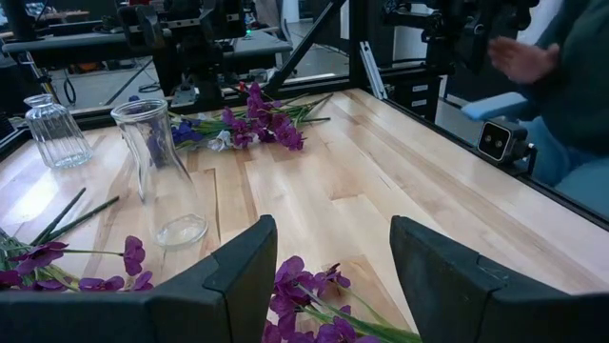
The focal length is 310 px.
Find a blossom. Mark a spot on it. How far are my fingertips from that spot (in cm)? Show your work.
Where the fingertips would meet: at (335, 228), depth ≈ 11.0 cm
Blossom: at (134, 255), depth ≈ 28.8 cm
Ahead = object depth - fingertip depth = 28.8 - 11.0 = 17.8 cm
Right of the fingertips ≈ -17.2 cm
Down from the fingertips ≈ 5.7 cm
Distance = √(ahead² + right² + down²) = √(17.8² + (-17.2)² + 5.7²) = 25.4 cm
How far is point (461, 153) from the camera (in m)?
0.446
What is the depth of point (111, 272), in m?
0.295
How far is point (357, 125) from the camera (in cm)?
56.5
